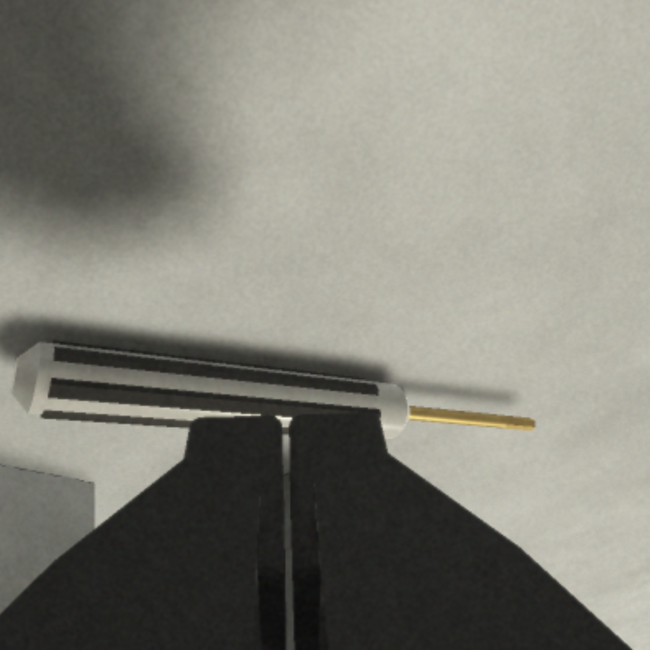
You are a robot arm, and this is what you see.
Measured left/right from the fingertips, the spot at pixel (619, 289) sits 7 centimeters to the right.
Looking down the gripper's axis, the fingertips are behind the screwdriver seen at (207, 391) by 3 centimeters.
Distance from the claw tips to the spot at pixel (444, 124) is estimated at 5 centimeters.
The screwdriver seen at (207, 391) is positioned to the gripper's left.
